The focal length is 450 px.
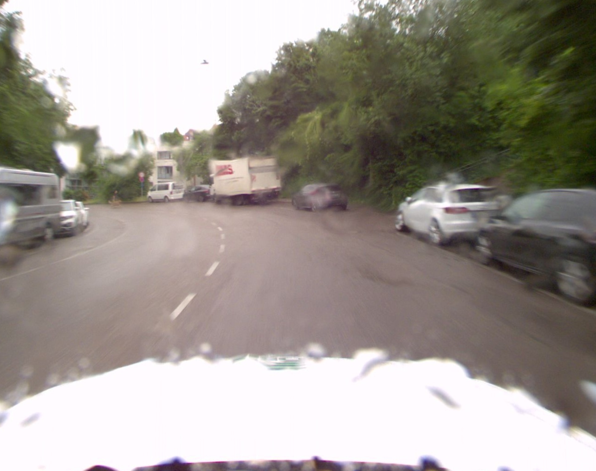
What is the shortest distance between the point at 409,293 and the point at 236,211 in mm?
21513

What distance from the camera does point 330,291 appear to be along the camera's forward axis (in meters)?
6.66

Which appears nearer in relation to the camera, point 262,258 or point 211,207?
point 262,258

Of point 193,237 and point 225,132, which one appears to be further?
point 225,132

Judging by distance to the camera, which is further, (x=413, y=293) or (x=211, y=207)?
(x=211, y=207)

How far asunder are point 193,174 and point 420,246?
6600 centimetres

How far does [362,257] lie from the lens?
30.3 ft

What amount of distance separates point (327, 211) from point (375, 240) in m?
11.0

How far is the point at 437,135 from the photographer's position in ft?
69.3

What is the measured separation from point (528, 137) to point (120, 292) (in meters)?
13.2

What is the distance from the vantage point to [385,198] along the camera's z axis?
80.1 feet

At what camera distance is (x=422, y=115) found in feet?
67.8

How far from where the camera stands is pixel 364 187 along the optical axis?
91.4 feet

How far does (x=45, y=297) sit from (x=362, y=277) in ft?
15.7

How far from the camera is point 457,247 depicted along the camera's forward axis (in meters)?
10.3

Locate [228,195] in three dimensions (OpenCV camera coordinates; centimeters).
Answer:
(-571, -321, 3611)

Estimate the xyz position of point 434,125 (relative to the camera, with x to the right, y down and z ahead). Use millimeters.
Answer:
(6123, -4958, 20577)

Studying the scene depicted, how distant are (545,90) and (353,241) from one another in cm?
675

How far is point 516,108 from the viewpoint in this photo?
1456 cm

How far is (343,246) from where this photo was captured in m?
10.9

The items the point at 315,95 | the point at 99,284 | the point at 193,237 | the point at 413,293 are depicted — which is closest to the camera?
the point at 413,293

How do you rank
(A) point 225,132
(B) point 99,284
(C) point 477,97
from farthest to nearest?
(A) point 225,132 → (C) point 477,97 → (B) point 99,284

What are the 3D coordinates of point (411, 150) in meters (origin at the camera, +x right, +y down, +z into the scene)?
(5.27, -4.00, 21.40)
